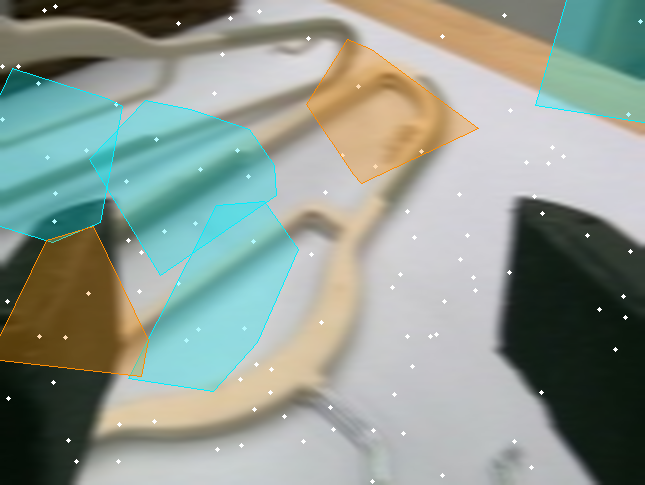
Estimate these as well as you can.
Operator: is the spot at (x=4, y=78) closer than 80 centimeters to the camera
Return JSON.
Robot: {"answer": true}
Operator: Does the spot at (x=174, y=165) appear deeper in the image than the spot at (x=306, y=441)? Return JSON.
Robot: {"answer": true}
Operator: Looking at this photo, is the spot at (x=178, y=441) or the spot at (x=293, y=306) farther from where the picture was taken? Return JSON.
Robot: {"answer": "spot at (x=293, y=306)"}
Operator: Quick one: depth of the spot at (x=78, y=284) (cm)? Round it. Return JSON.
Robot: {"answer_cm": 8}
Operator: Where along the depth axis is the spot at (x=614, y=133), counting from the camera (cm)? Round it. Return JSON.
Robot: {"answer_cm": 41}
